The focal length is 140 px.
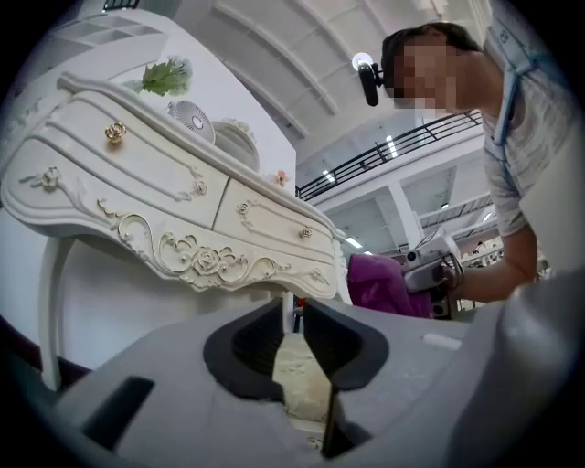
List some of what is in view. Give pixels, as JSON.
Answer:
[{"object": "seat", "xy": [297, 370]}]

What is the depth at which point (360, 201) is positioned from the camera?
108.32 inches

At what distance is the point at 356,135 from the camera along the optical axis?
11.364ft

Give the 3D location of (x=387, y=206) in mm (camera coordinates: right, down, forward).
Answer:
(2346, -644, 2974)

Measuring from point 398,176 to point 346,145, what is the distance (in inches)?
95.79

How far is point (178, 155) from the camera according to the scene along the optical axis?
175mm

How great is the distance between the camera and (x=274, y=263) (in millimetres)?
263

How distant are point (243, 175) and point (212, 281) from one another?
206mm

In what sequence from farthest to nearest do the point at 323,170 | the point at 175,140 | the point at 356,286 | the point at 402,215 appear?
1. the point at 323,170
2. the point at 402,215
3. the point at 175,140
4. the point at 356,286

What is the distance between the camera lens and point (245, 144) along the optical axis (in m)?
0.887

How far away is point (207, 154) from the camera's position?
208 mm

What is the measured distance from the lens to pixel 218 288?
185 millimetres

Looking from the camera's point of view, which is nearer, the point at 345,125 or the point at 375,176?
the point at 375,176

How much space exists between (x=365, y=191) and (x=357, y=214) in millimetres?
1076

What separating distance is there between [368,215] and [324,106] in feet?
11.507

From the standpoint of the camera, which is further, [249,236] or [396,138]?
[396,138]

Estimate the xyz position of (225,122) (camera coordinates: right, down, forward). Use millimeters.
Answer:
(-445, -743, 732)

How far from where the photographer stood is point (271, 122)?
1.274 meters
